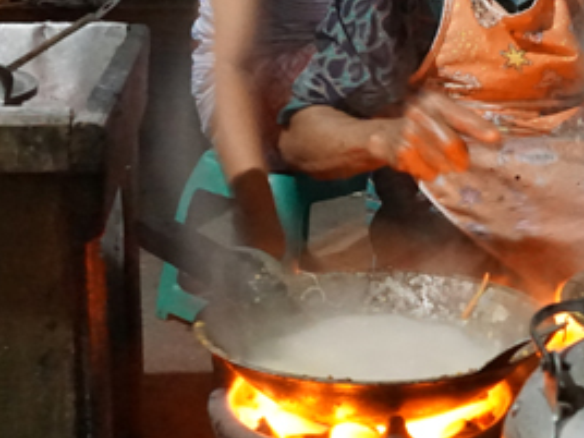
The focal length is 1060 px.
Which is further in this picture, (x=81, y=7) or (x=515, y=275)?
(x=81, y=7)

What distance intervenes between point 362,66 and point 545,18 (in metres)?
0.44

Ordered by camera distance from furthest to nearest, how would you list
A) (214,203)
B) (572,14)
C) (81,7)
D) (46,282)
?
(81,7) → (214,203) → (572,14) → (46,282)

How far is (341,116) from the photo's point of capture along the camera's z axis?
2.37m

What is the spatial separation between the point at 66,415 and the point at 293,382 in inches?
13.1

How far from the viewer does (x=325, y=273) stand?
2121 mm

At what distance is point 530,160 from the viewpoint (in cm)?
227

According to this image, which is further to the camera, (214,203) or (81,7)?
(81,7)

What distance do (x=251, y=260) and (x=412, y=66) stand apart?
72 cm

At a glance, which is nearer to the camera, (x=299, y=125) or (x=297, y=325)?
(x=297, y=325)

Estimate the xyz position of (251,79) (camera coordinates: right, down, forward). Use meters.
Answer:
(-0.10, -0.37, 2.76)

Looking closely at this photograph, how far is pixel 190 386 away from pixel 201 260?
1.43 m

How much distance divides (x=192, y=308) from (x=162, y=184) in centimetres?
218

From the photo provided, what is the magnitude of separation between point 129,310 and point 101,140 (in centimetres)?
128

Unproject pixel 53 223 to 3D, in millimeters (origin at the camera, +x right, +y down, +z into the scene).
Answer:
(-328, 4, 1497)

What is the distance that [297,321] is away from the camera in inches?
81.2

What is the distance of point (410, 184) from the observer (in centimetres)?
252

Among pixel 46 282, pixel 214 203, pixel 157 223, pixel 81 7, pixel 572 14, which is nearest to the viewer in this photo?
pixel 46 282

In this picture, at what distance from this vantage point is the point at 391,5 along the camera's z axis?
2399 mm

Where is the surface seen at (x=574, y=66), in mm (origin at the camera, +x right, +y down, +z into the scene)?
(663, -357, 2419)

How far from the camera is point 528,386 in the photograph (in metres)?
1.47

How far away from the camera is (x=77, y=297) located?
1532 millimetres

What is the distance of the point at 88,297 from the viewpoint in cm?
156
